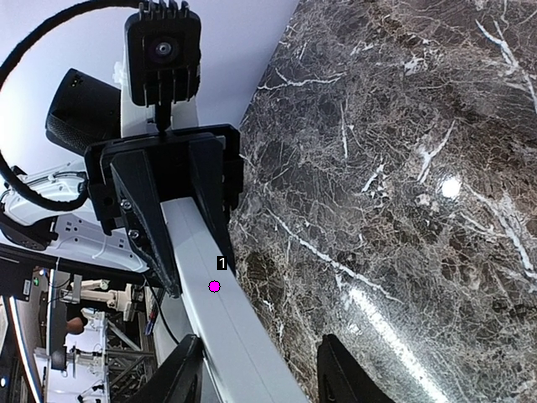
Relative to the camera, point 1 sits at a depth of 4 inches.
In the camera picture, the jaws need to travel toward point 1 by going up.
